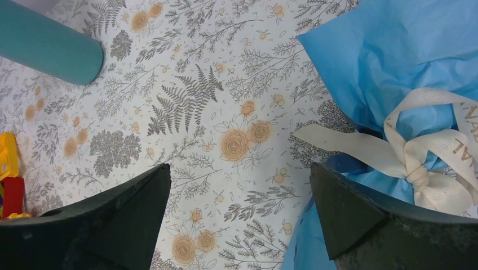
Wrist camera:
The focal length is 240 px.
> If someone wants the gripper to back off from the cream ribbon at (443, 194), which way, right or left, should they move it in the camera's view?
left
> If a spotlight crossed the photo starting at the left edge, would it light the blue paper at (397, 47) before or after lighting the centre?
after
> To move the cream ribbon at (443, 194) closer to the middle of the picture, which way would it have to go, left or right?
left
